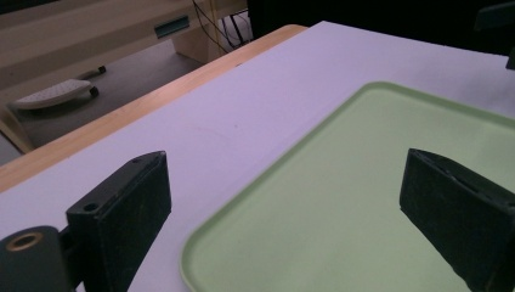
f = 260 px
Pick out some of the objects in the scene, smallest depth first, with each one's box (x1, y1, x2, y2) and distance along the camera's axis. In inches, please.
light green tray: [181, 83, 515, 292]; 10.0 in
wooden desk: [0, 26, 306, 192]; 14.9 in
wooden desk: [0, 0, 247, 152]; 41.9 in

